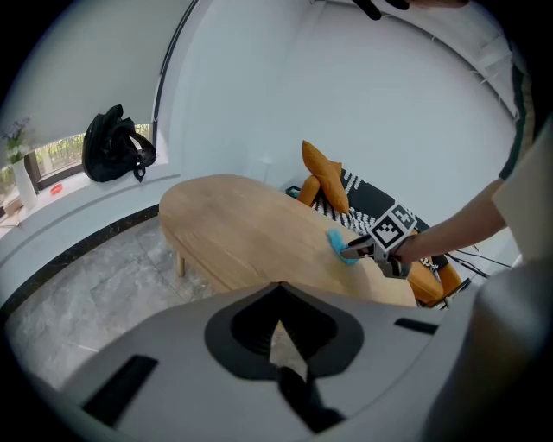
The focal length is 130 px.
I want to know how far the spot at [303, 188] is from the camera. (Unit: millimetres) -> 820 millimetres
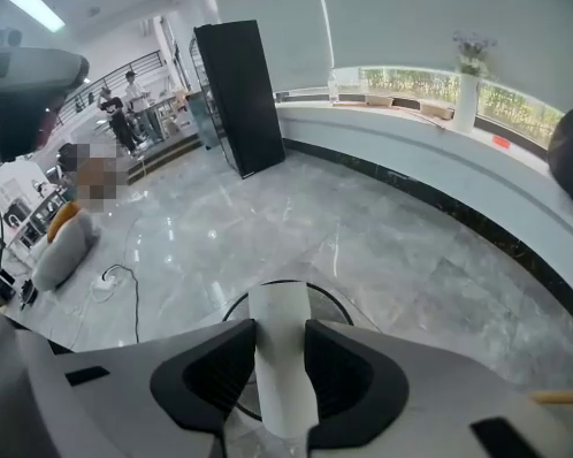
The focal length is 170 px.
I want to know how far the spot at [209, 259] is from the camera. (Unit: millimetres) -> 773 millimetres
